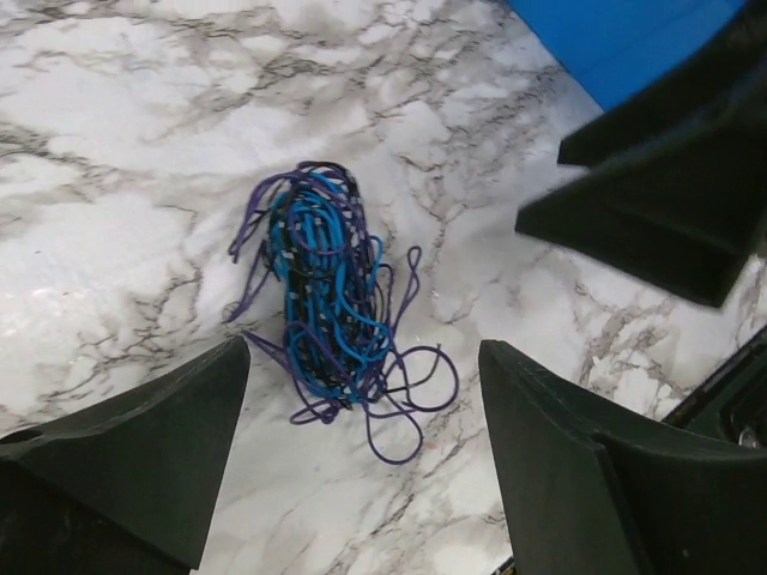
By how much, and which way, is the blue bin at (616, 44) off to the side of the gripper?
A. 155 millimeters to the left
B. 155 millimeters to the right
Answer: B. 155 millimeters to the right
Distance from the jaw tips to the blue bin at (616, 44) along the approach axis?
A. 235 millimeters
B. 418 millimeters
Answer: A. 235 millimeters
